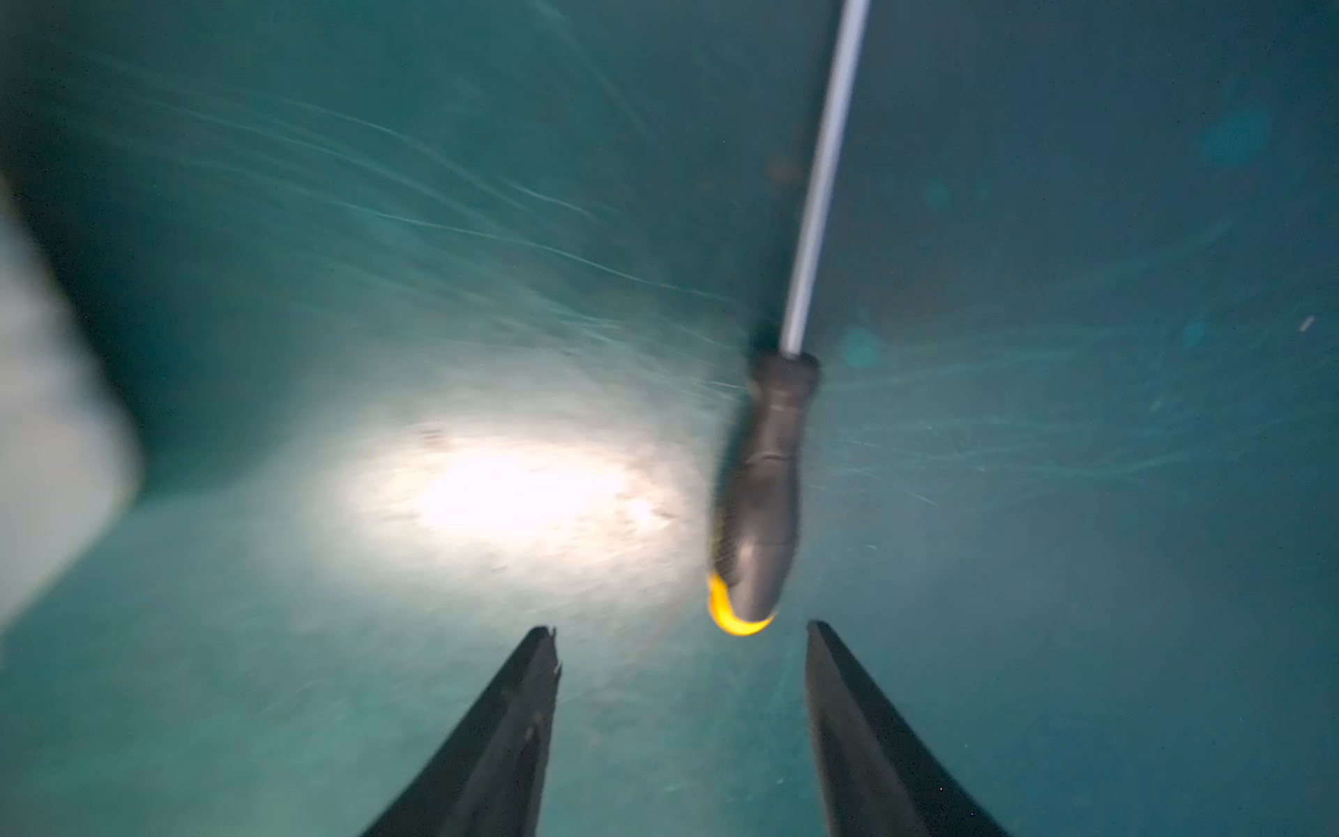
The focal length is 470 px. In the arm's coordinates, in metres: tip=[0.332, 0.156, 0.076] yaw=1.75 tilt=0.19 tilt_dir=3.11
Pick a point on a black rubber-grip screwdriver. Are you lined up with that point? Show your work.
Black rubber-grip screwdriver: at (760, 498)
Spot straight below the gripper: (674, 503)
Gap right in the picture ≈ 0.024 m
Gap up in the picture ≈ 0.014 m
Picture right, in the arm's axes = (cos(yaw), sin(yaw)) = (cos(1.75), sin(1.75)) = (-0.178, 0.984)
Picture up, in the arm's axes = (-sin(yaw), cos(yaw)) = (-0.984, -0.178)
Move = gap right × picture right + gap up × picture up = 0.024 × (-0.178, 0.984) + 0.014 × (-0.984, -0.178) = (-0.018, 0.021) m
Target = tip + move = (0.332, 0.156) + (-0.018, 0.021) = (0.314, 0.177) m
Length of the move = √((-0.018)² + 0.021²) = 0.028 m
Lined up (within 0.02 m)? 0.028 ≥ 0.02, so no
